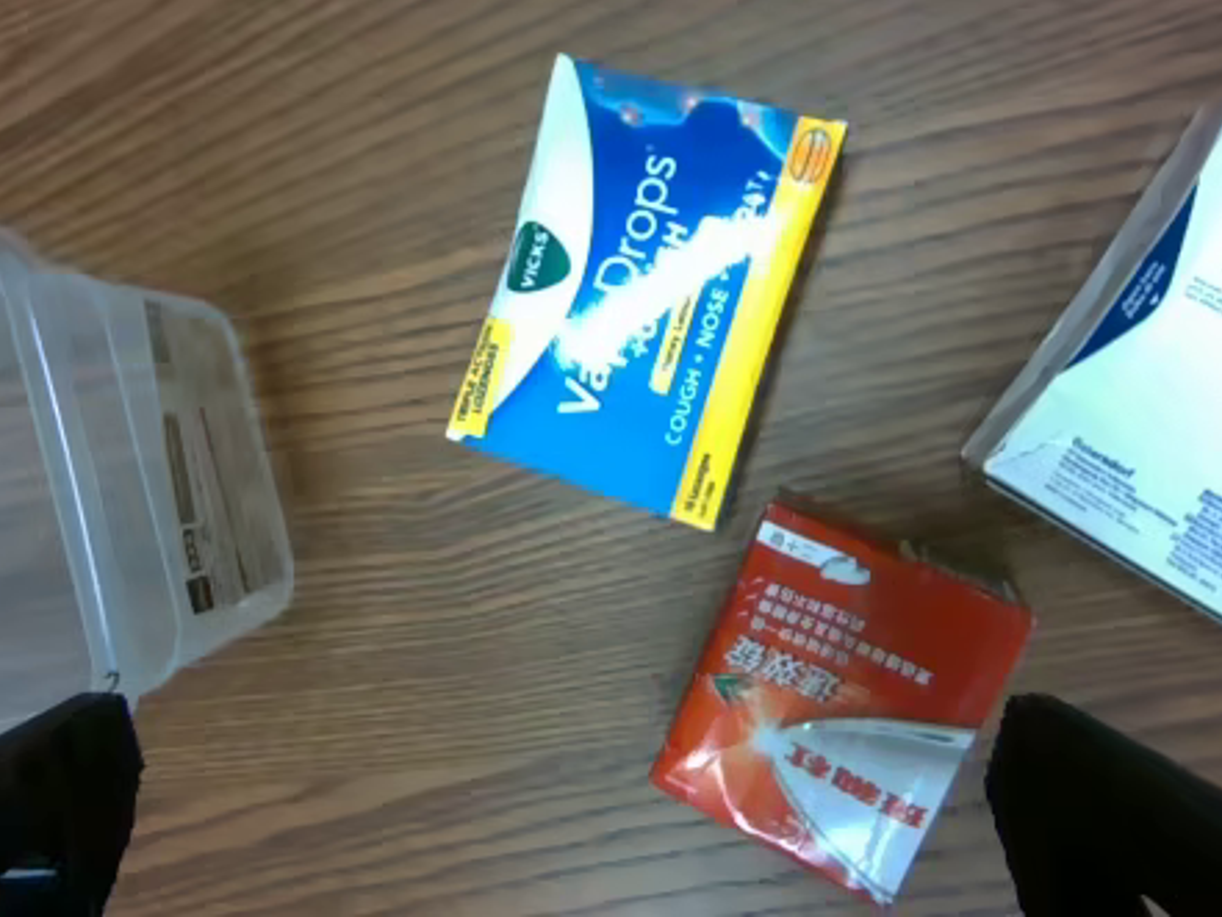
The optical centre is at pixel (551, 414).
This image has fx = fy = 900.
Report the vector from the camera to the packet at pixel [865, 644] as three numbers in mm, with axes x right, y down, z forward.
(81, 59, 230)
